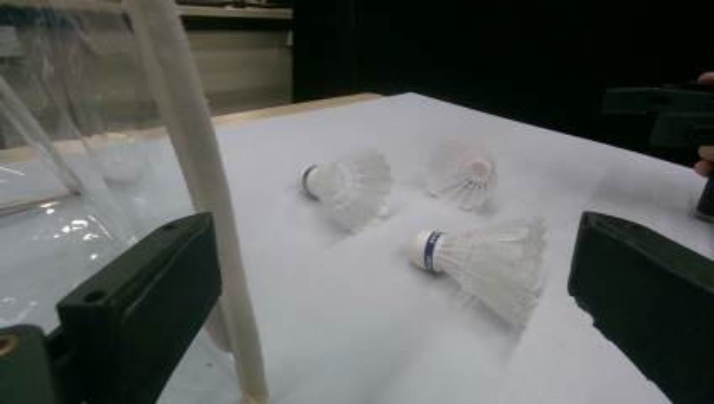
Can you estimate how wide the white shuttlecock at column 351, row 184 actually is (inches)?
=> About 2 inches.
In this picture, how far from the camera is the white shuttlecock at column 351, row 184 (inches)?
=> Somewhere near 11 inches.
